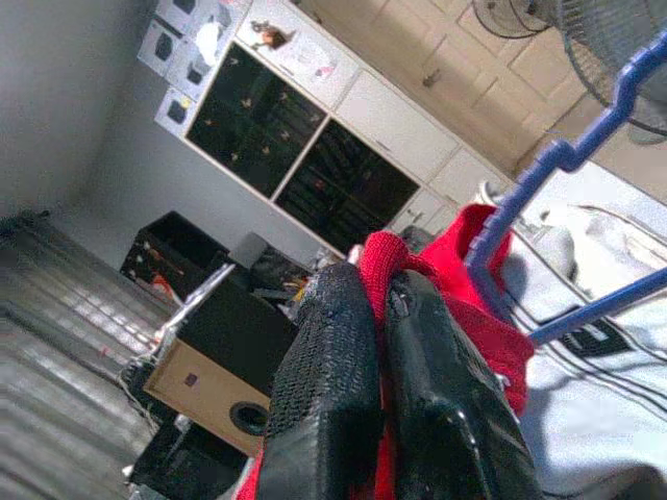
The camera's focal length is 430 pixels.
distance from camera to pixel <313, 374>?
0.061 metres
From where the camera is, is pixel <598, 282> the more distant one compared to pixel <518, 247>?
yep
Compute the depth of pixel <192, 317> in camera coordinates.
0.988 metres
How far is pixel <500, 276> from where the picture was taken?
0.256 metres
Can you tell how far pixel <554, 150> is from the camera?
0.169 metres
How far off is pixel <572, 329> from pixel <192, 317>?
0.929 metres
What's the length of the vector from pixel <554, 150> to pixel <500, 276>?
0.104 metres
